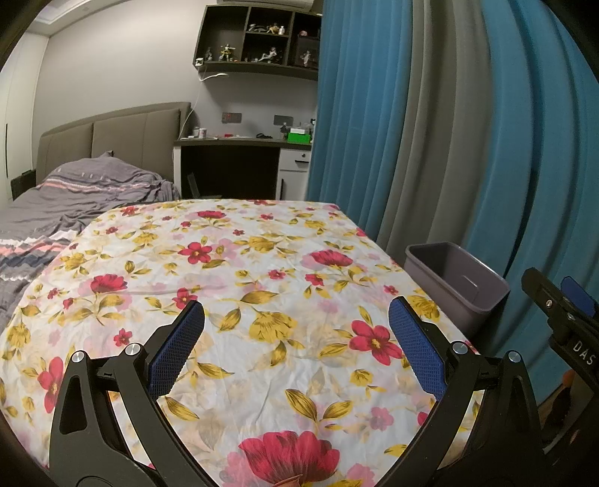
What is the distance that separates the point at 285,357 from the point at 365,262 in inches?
11.34

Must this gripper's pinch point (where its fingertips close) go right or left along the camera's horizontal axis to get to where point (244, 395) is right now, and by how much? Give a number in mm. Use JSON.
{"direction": "left", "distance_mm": 53}

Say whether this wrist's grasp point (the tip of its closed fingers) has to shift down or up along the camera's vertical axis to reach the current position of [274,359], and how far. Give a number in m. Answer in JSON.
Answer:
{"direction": "down", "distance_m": 0.105}

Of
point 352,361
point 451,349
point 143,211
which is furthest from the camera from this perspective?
point 143,211

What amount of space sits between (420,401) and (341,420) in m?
0.100

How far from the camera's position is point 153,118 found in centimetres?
135.5

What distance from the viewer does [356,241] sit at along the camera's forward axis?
21.53 inches

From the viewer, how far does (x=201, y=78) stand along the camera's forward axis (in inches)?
56.97

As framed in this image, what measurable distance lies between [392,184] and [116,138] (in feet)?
6.525

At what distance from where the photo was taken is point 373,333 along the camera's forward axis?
28.8 cm

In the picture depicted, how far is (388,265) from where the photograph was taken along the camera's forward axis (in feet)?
1.517

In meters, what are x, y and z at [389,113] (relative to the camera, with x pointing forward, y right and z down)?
(0.644, 0.315, -0.422)

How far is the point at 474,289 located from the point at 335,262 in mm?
395

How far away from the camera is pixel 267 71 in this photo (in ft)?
5.032

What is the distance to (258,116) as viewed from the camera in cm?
179.3

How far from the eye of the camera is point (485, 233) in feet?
1.425

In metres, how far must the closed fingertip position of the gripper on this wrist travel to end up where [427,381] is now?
0.086

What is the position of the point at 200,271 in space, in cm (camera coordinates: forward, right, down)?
(36.7, -16.7, 5.7)

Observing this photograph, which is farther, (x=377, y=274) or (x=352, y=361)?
(x=377, y=274)

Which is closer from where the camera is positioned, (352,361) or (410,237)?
(352,361)

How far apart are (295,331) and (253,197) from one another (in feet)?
4.939

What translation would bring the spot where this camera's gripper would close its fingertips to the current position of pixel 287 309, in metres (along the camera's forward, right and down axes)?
(0.184, -0.013, 0.067)

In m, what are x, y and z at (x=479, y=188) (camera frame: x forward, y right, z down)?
(0.448, 0.483, -0.131)

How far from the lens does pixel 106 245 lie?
0.382 meters

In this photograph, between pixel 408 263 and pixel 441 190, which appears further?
pixel 441 190

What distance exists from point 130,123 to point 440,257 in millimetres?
2142

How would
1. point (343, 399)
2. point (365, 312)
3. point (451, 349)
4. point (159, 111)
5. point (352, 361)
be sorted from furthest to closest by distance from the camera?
1. point (159, 111)
2. point (365, 312)
3. point (352, 361)
4. point (343, 399)
5. point (451, 349)
